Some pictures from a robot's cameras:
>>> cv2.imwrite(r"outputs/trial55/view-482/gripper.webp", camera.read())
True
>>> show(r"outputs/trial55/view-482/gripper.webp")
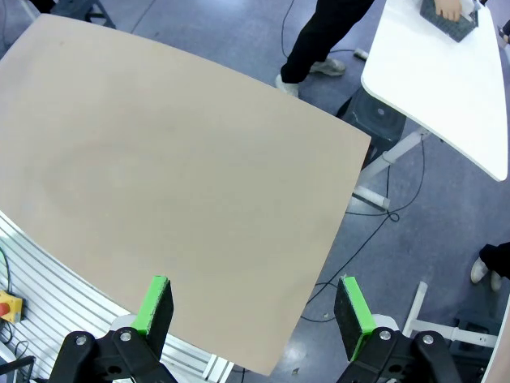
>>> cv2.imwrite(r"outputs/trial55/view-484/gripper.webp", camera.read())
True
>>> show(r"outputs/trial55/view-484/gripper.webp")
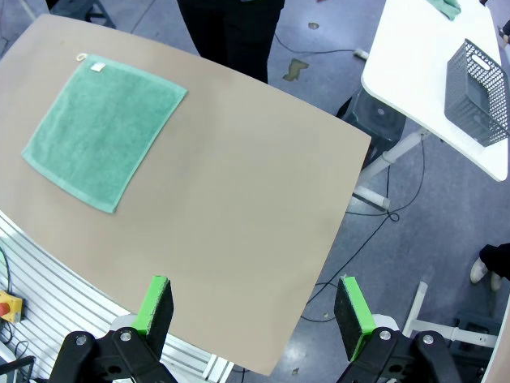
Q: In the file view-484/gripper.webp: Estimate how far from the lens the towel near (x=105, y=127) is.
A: 62.4 cm
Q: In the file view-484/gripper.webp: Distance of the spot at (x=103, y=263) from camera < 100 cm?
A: Yes
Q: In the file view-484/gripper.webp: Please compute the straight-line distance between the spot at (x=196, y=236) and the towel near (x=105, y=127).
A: 34.1 cm
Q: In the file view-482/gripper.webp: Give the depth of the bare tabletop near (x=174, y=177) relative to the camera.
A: 60.8 cm
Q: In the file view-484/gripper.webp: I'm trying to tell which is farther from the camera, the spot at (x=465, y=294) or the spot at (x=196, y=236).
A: The spot at (x=465, y=294)
